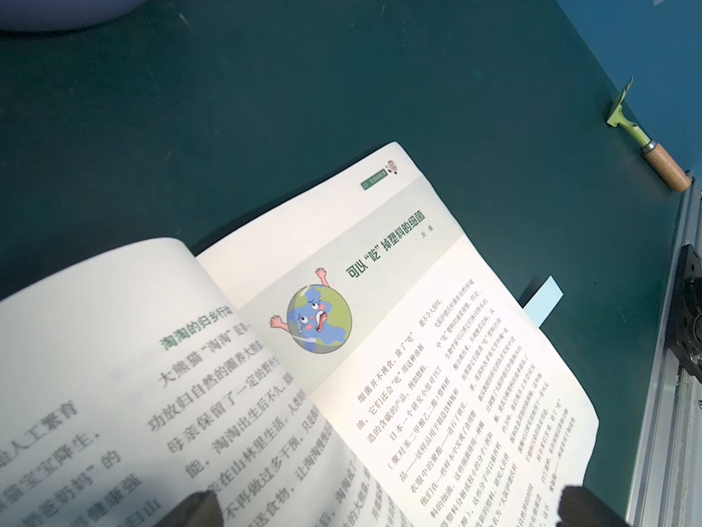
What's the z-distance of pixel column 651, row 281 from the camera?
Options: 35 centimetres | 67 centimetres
35 centimetres
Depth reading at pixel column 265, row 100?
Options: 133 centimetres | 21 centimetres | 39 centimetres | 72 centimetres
21 centimetres
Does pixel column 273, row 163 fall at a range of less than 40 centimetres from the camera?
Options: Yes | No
Yes
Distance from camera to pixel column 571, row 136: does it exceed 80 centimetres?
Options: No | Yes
No
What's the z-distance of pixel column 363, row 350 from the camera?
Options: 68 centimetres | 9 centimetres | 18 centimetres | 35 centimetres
18 centimetres
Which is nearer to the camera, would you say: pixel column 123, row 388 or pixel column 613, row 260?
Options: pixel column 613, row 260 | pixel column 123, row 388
pixel column 123, row 388
